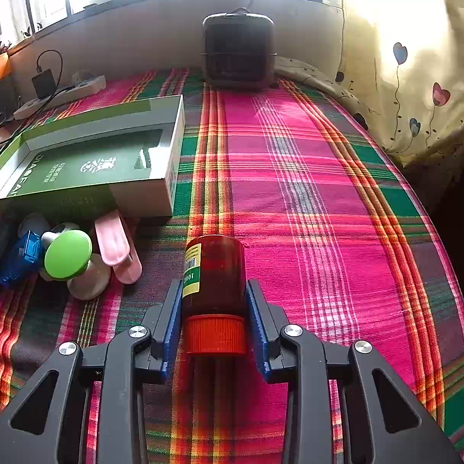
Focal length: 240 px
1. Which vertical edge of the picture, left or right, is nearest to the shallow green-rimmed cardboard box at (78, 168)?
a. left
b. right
a.
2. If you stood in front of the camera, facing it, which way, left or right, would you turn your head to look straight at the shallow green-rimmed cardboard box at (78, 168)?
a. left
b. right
b.
